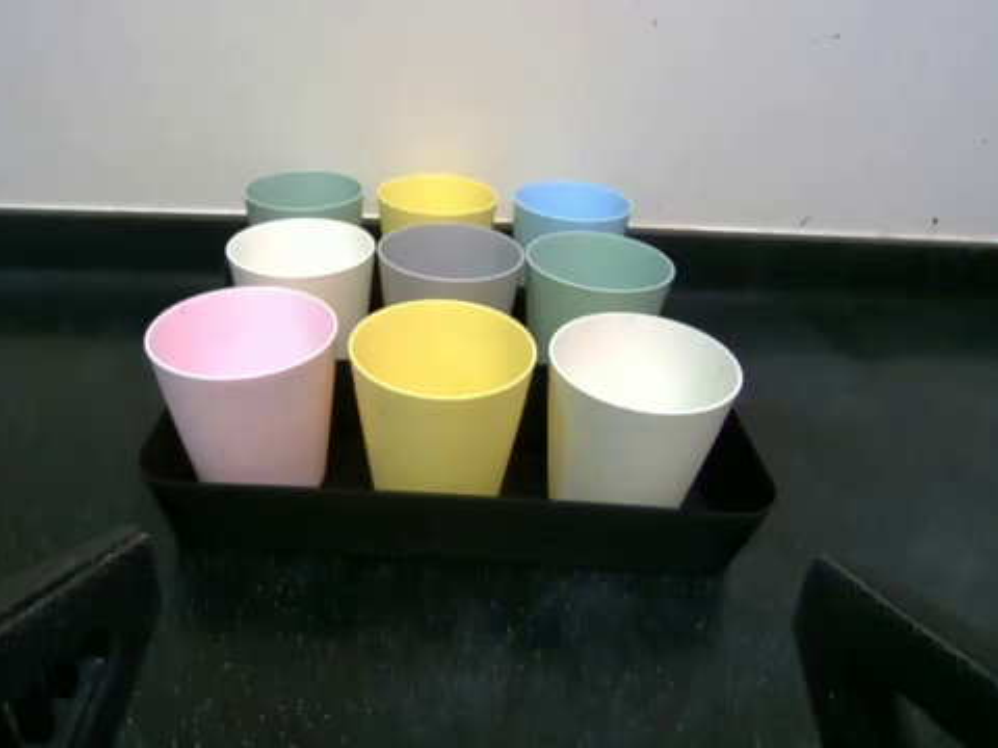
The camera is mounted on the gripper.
The yellow cup near 441,352 measures 6 cm across.
The breadth of the white cup near 645,372 is about 6 cm.
To fit around the pink cup near 238,343, the fingers should spread 7 cm.
